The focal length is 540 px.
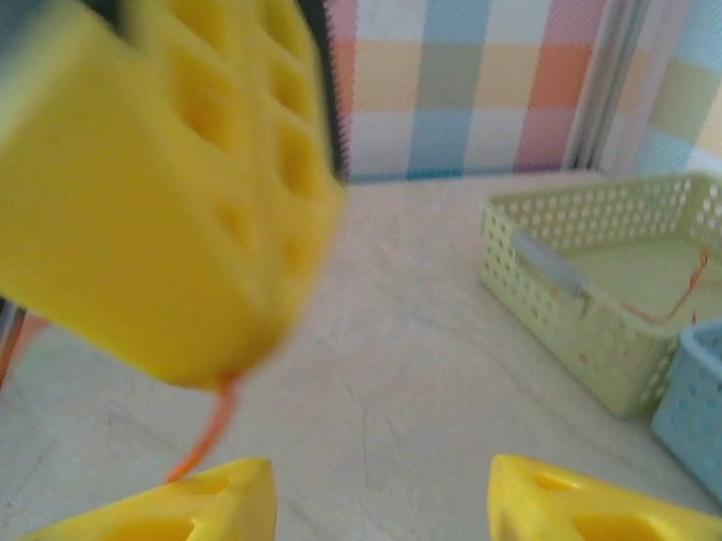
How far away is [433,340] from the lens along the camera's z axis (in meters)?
0.435

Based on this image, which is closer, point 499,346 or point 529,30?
point 499,346

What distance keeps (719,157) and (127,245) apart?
743mm

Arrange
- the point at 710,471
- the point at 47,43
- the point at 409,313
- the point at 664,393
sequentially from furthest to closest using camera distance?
the point at 409,313
the point at 664,393
the point at 710,471
the point at 47,43

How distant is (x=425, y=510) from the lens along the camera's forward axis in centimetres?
30.6

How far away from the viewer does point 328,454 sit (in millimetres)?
335

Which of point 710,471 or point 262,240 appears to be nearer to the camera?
point 262,240

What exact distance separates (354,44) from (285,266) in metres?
0.647

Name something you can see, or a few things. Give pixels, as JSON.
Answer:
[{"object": "orange-red cable", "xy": [214, 424]}, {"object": "green basket", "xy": [613, 293]}]

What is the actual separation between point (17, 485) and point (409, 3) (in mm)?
616

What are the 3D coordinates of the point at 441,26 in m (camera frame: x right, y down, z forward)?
(0.101, -0.305, 0.678)

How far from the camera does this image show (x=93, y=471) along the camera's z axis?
0.315 m

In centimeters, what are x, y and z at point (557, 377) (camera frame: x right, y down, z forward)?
(14.9, 8.1, 40.4)

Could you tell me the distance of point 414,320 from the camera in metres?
0.457

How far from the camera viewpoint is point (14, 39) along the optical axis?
0.053m

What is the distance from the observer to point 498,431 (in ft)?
1.173

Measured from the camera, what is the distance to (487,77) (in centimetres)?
73.4

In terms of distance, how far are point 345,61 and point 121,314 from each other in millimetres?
658
